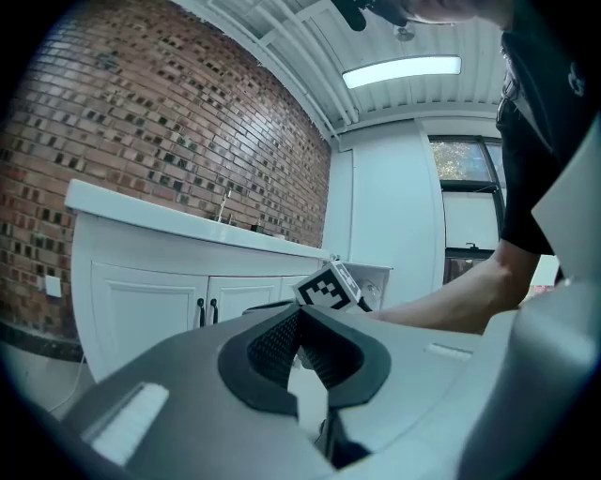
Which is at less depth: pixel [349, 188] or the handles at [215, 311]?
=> Should be the handles at [215, 311].
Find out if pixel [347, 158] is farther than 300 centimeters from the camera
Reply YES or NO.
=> NO
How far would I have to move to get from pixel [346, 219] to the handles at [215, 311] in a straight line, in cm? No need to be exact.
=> Straight line: 169 centimeters.
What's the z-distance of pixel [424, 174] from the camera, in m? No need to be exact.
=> The depth is 1.25 meters.
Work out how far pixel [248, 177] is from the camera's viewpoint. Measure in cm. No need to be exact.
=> I'd estimate 93 centimeters.
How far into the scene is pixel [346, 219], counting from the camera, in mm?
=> It's roughly 1755 millimeters from the lens.
